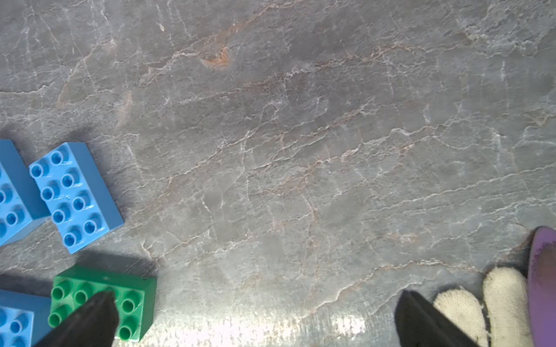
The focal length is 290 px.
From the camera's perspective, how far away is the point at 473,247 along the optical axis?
208 millimetres

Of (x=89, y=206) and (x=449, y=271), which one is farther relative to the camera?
(x=449, y=271)

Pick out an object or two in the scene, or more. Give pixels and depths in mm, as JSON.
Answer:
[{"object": "green brick", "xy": [132, 310], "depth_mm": 187}]

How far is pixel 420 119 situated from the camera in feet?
0.661

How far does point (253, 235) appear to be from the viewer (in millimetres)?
206

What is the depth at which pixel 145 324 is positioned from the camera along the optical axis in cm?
19.9

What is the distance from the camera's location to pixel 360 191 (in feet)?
0.671

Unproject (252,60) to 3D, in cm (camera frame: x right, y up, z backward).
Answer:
(-1.8, 7.4, -19.8)

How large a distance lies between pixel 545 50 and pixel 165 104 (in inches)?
10.05

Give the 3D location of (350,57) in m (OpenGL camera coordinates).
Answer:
(0.049, 0.074, -0.198)

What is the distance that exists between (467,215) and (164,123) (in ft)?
0.697

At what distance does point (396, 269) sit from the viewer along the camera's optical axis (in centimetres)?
20.8

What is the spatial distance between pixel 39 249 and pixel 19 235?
0.058 feet

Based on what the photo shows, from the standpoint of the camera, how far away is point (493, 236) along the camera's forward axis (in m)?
0.207

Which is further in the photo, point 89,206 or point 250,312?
point 250,312

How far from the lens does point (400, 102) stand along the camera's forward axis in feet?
0.658

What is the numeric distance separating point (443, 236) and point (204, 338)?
0.174 meters
